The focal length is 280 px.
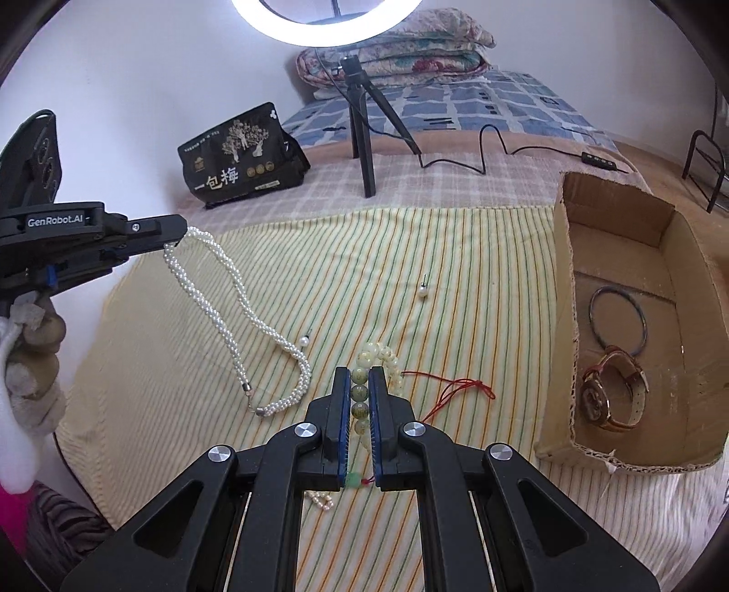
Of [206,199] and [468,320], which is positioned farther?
[206,199]

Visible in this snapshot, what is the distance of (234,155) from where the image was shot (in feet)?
1.313

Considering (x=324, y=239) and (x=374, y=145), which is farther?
(x=374, y=145)

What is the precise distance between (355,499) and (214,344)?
0.205 m

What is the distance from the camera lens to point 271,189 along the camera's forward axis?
43.4 centimetres

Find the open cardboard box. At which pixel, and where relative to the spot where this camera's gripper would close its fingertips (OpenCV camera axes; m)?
(563, 327), offset (0.135, -0.020, 0.020)

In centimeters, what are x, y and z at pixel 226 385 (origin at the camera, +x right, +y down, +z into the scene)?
(-12.4, 7.7, 23.4)

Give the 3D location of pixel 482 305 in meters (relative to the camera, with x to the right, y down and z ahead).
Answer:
(0.101, 0.002, 0.214)

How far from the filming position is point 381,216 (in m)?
0.307

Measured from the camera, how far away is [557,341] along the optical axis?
168mm

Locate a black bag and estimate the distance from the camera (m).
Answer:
(242, 163), 0.406 m

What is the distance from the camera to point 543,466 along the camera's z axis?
0.435ft

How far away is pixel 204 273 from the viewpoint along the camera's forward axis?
13.63 inches

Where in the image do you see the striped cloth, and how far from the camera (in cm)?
(455,273), 23.9 cm

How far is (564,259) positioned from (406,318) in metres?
0.138

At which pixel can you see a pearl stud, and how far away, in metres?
(423,290), 0.234 metres

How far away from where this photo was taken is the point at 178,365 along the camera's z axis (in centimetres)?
26.3

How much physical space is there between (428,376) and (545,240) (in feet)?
0.608

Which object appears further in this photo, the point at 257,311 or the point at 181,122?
the point at 181,122

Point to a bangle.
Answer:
[618, 318]

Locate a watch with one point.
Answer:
(611, 395)

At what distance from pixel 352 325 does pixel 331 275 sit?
6.6 centimetres

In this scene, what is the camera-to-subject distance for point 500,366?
0.182 meters
